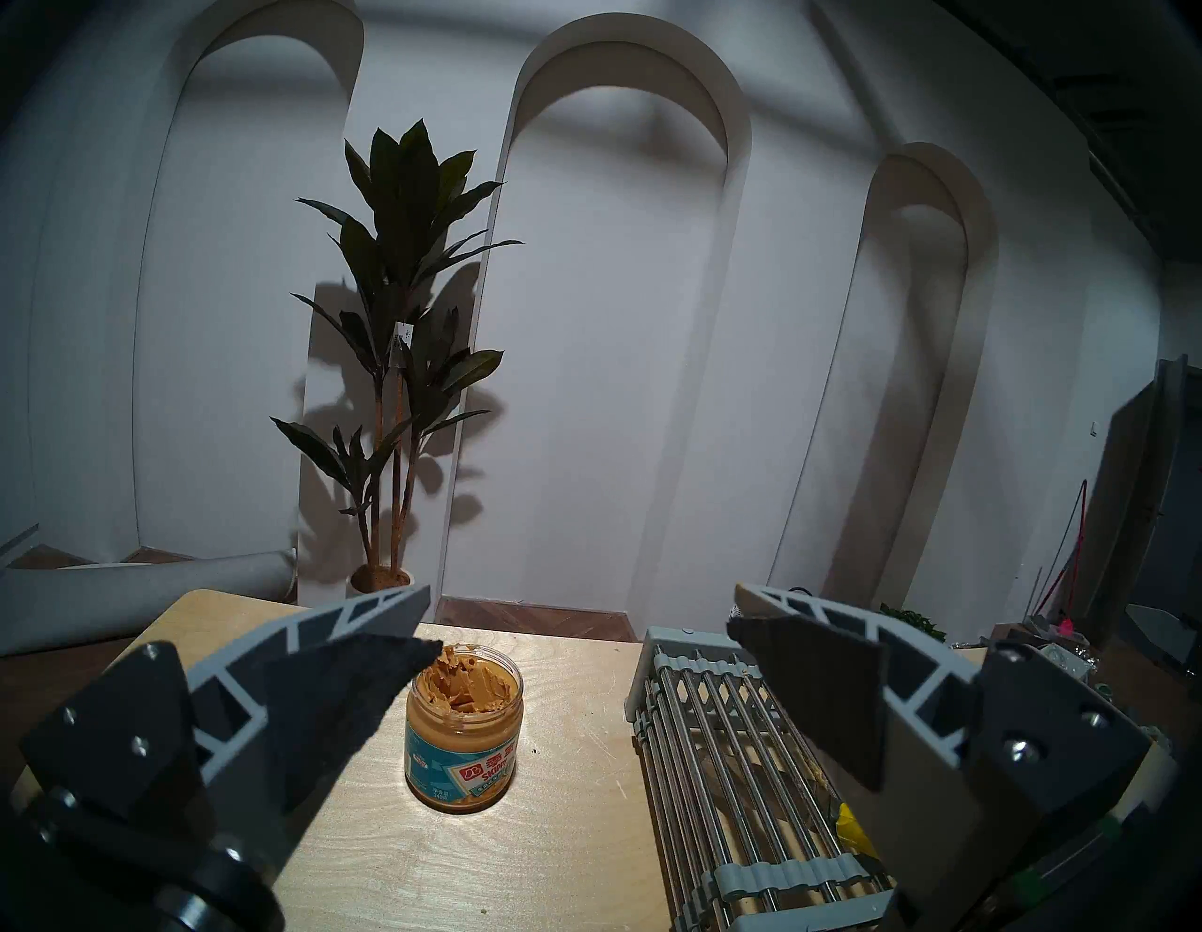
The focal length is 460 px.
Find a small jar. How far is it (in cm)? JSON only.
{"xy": [461, 755], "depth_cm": 25.4}
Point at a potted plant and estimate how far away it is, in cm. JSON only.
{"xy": [415, 195], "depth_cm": 104.0}
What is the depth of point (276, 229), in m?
1.394
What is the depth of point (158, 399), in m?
1.458
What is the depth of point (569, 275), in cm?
160.6
